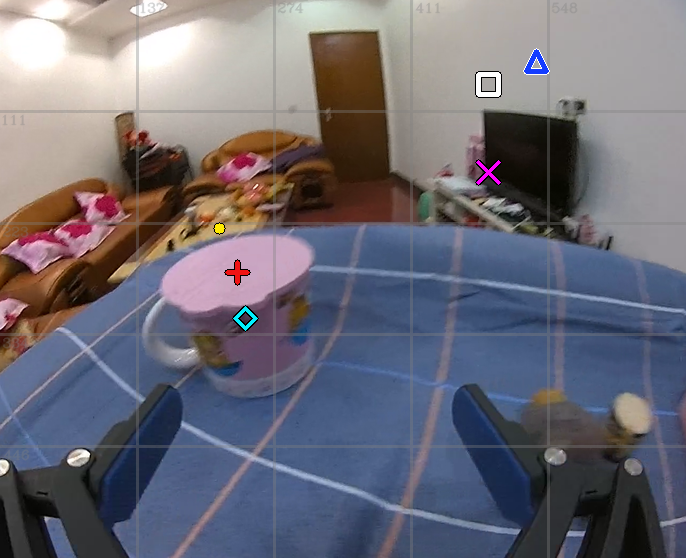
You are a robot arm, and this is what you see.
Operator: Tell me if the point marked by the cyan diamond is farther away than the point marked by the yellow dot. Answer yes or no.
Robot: No.
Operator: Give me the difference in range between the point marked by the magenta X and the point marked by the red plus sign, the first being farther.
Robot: 5.4 feet.
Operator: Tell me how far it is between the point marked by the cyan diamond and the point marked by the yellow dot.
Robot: 5.1 feet.
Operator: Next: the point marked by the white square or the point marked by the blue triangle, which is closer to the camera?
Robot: The point marked by the blue triangle.
